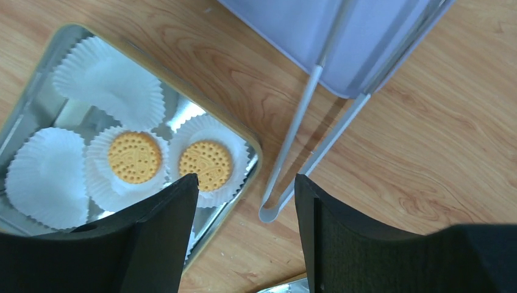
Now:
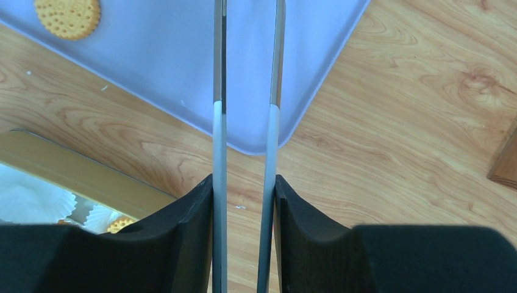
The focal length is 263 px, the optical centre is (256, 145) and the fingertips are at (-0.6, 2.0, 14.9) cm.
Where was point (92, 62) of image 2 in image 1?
out of view
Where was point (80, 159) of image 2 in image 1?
[172, 76]
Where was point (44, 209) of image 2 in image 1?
[131, 119]
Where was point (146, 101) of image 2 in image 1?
[250, 26]
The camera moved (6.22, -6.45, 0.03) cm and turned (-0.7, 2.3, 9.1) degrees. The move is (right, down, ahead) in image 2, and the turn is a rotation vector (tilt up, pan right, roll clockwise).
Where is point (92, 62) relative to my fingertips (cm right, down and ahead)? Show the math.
In image 1: out of view, so can't triangulate
Depth by eye ≈ 22.3 cm
Right of the camera = (x - centre x) * depth / focal length = (92 - 256) * 22.3 / 263 = -13.9 cm
Down from the camera = (y - centre y) * depth / focal length = (62 - 145) * 22.3 / 263 = -7.0 cm
From the fingertips = (right, down, depth) - fingertips = (-13.9, -7.0, 22.3) - (-0.6, 2.0, 14.9) = (-13.3, -9.0, 7.4) cm
Between the fingers? no
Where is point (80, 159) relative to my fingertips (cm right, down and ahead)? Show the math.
In image 1: (172, 76)
Lens distortion: small
Corrected for the turn = (172, 76) rotated by (0.7, -2.3, -9.1) degrees = (150, 87)
Shift in y = 87 - 159 = -72 px
Pixels from centre = 87 - 145 = -58 px
Depth = (focal length * move down - pixels from centre * move ahead) / shift = (263 * (-6.45) - (-58) * 0.03) / (-72) = (-1696.35 - (-1.74)) / (-72) = -1694.61 / (-72) = 23.5 cm
Right of the camera = (x - centre x) * depth / focal length = (80 - 256) * 23.5 / 263 = -15.7 cm
Down from the camera = (y - centre y) * depth / focal length = (159 - 145) * 23.5 / 263 = 1.3 cm
From the fingertips = (right, down, depth) - fingertips = (-15.7, 1.3, 23.5) - (-0.6, 2.0, 14.9) = (-15.1, -0.7, 8.6) cm
Between the fingers? no
